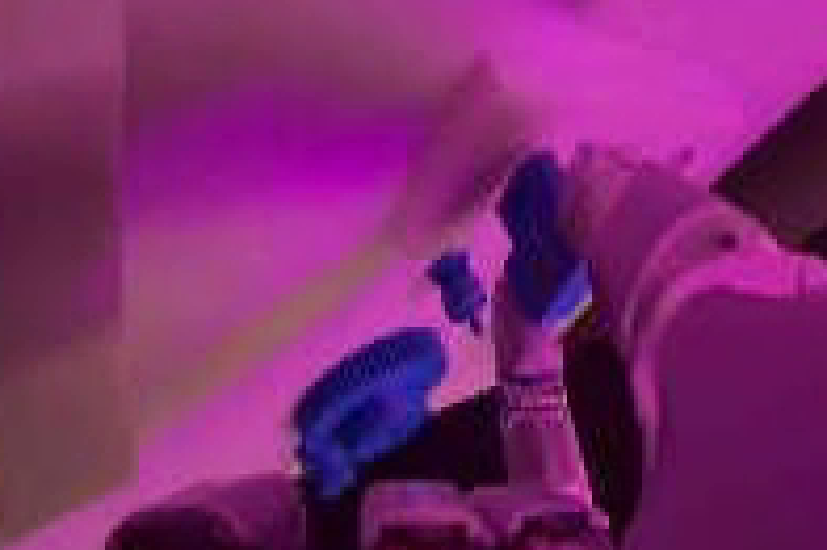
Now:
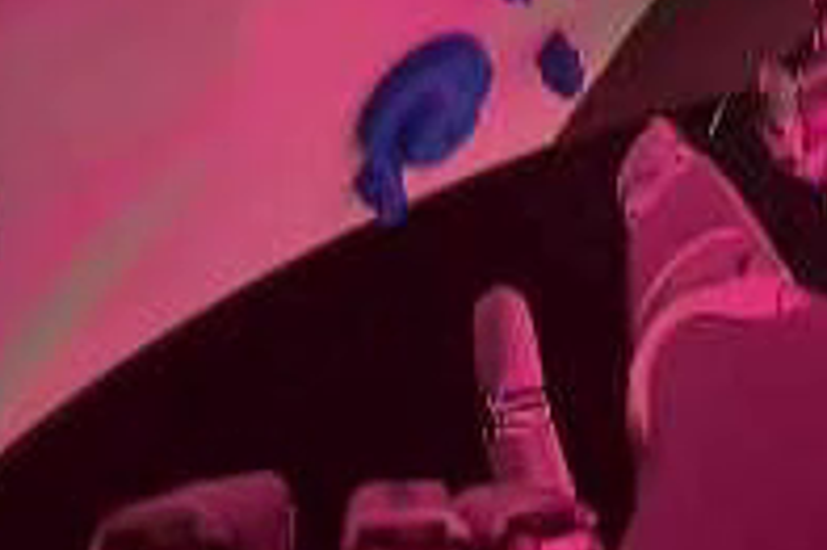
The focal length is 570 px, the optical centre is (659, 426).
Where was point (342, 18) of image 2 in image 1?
[263, 352]
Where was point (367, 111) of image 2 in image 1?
[305, 402]
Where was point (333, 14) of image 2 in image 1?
[252, 352]
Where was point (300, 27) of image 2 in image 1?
[213, 370]
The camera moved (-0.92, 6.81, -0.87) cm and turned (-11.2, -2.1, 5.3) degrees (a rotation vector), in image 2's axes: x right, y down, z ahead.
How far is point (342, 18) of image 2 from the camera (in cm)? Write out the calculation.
Match in image 1: (263, 352)
Lens distortion: too large to triangulate
Estimated depth ≈ 14.3 cm
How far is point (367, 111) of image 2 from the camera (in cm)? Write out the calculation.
Match in image 1: (305, 402)
Lens distortion: too large to triangulate
Estimated depth ≈ 19.1 cm
